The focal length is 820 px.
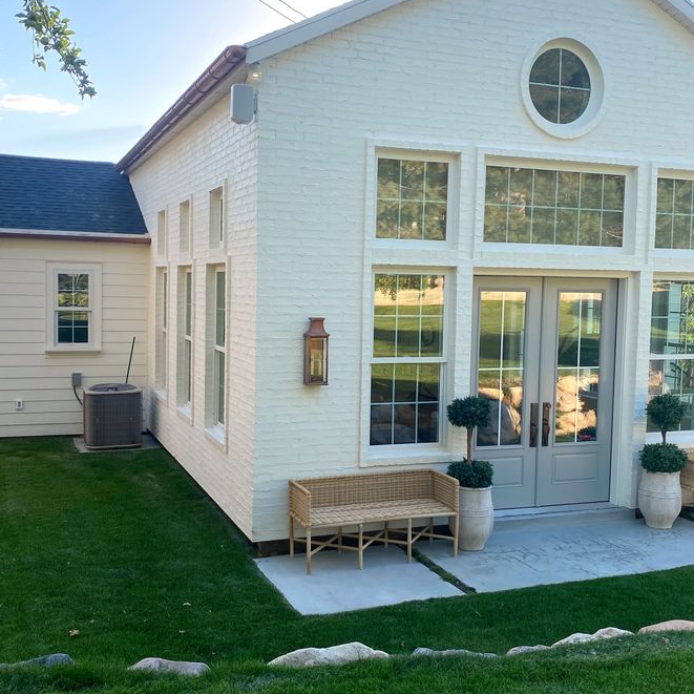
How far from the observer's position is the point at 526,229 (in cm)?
829

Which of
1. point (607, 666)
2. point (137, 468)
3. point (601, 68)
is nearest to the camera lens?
point (607, 666)

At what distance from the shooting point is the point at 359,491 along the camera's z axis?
7.62 metres

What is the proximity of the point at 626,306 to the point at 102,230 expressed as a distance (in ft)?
26.3

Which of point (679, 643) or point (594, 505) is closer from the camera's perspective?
point (679, 643)

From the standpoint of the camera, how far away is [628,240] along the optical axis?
8618 millimetres

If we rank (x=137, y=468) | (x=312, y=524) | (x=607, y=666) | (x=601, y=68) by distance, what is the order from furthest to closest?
1. (x=137, y=468)
2. (x=601, y=68)
3. (x=312, y=524)
4. (x=607, y=666)

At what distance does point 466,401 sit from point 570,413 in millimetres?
1675

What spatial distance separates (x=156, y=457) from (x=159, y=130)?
4477 mm

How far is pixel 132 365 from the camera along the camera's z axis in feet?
43.1

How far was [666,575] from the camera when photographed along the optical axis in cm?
718

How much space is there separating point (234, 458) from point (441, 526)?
7.04 feet

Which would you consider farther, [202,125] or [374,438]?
[202,125]

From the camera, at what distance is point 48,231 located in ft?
40.4

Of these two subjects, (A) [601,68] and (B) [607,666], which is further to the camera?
(A) [601,68]

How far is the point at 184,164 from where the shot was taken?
10416 millimetres

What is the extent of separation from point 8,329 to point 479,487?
8.11 m

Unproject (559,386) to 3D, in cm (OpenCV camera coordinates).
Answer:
(224, 42, 872)

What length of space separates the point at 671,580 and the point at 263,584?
3.47 m

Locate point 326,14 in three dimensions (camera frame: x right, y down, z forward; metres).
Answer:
(-0.18, -2.89, 7.07)

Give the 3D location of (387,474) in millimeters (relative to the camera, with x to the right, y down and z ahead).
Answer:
(382, 1191, 7692)

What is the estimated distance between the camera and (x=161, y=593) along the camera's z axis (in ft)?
21.1

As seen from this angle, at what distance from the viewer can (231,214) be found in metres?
8.08
